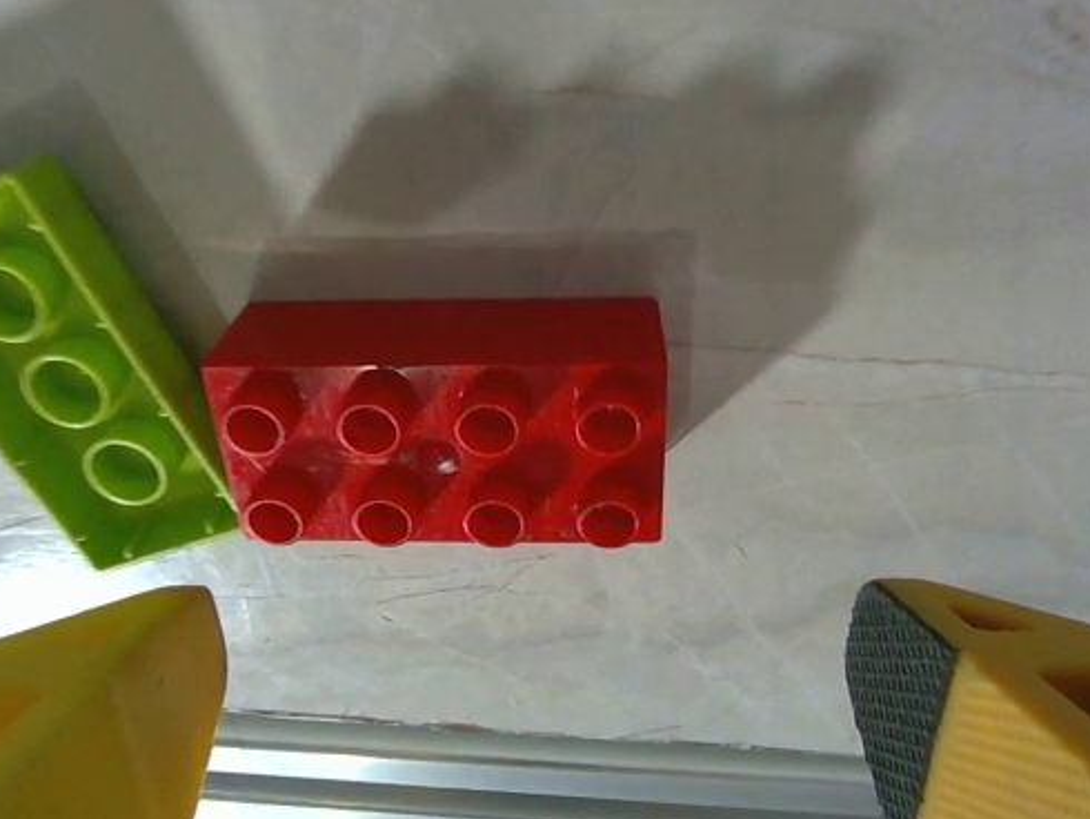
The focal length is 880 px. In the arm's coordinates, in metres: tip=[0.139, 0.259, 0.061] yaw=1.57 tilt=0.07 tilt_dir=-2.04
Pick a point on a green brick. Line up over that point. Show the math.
Green brick: at (43, 361)
Spot straight below the gripper: (549, 453)
Error right in the image ≈ -0.075 m
Error up in the image ≈ 0.010 m
Image right, in the arm's axes = (cos(yaw), sin(yaw)) = (cos(1.57), sin(1.57)) = (0.001, 1.000)
Image up, in the arm's axes = (-sin(yaw), cos(yaw)) = (-1.000, 0.001)
Move = error right × image right + error up × image up = -0.075 × (0.001, 1.000) + 0.010 × (-1.000, 0.001) = (-0.010, -0.075) m
New position = tip + move = (0.139, 0.259) + (-0.010, -0.075) = (0.129, 0.184) m
Length of the move = √((-0.010)² + (-0.075)²) = 0.076 m
Already lined up (within 0.02 m)? 0.076 ≥ 0.02, so no
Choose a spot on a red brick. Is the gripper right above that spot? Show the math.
Red brick: at (437, 421)
Spot straight below the gripper: (549, 453)
Error right in the image ≈ -0.016 m
Error up in the image ≈ 0.005 m
Image right, in the arm's axes = (cos(yaw), sin(yaw)) = (cos(1.57), sin(1.57)) = (0.001, 1.000)
Image up, in the arm's axes = (-sin(yaw), cos(yaw)) = (-1.000, 0.001)
Move = error right × image right + error up × image up = -0.016 × (0.001, 1.000) + 0.005 × (-1.000, 0.001) = (-0.005, -0.016) m
New position = tip + move = (0.139, 0.259) + (-0.005, -0.016) = (0.134, 0.243) m
Length of the move = √((-0.005)² + (-0.016)²) = 0.017 m
Lined up (within 0.02 m)? 0.017 < 0.02, so yes
